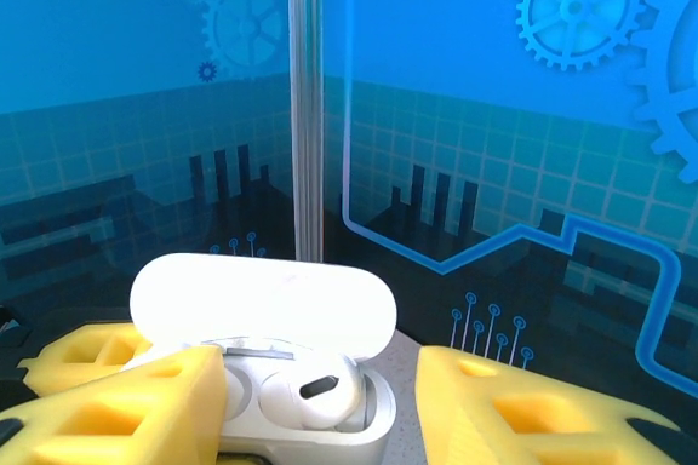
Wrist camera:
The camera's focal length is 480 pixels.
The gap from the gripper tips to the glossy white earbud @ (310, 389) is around 8 mm.
